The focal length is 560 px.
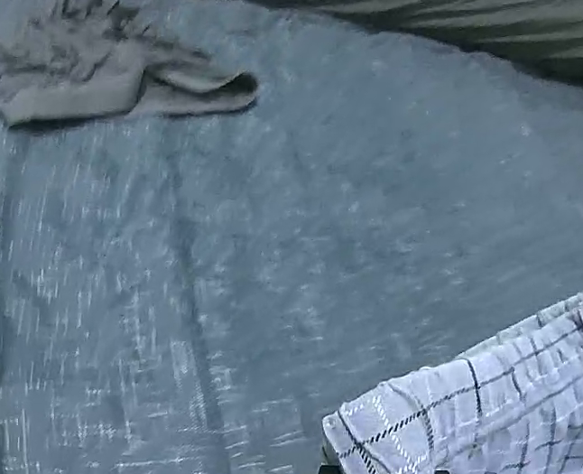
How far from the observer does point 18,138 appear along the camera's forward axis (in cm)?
35.8

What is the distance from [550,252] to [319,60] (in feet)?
1.023

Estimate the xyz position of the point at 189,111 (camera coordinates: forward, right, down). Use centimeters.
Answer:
(43.9, -8.4, -10.2)

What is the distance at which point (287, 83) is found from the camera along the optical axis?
52.6cm

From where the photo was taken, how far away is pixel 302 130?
1.550 ft

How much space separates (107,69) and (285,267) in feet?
0.721

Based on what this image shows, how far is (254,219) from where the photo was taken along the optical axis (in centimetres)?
37.1

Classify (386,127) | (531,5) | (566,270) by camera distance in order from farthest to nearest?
(531,5) > (386,127) > (566,270)

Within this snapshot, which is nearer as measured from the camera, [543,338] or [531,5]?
[543,338]

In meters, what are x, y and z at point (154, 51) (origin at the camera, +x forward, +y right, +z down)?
(0.467, -0.124, -0.166)

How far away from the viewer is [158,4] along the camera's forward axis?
0.564 meters

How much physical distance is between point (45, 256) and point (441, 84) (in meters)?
0.500

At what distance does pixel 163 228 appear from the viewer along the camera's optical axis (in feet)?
1.114

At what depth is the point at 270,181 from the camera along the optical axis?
40.6cm

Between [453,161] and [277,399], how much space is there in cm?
32.8

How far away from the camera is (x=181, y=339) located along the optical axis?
0.284m

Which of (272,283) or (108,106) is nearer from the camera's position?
(272,283)

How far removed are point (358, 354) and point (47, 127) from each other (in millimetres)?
274

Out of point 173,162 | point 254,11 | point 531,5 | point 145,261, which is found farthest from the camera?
point 531,5

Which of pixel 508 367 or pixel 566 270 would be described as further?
pixel 566 270

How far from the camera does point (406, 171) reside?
0.475 m

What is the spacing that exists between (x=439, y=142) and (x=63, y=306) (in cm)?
39.0

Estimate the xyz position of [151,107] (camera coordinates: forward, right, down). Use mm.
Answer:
(428, -113, -104)
